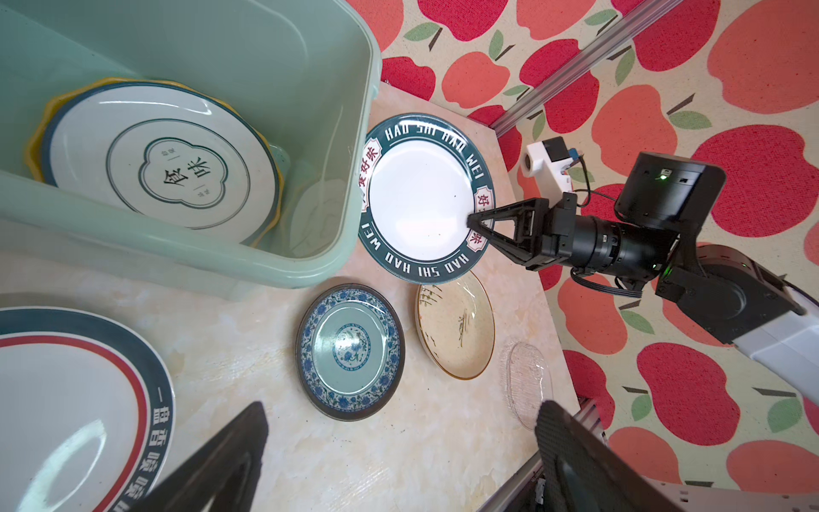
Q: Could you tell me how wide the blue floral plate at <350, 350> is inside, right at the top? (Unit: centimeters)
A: 13.5 centimeters.
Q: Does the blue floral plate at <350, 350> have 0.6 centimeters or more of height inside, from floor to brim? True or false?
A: True.
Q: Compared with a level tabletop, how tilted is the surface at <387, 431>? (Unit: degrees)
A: 0°.
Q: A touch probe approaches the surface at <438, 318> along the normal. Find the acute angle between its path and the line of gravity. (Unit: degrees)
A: 2°.
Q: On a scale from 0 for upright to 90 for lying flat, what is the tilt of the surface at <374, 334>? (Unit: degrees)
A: 85°.
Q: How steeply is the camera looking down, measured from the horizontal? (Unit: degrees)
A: 47°.
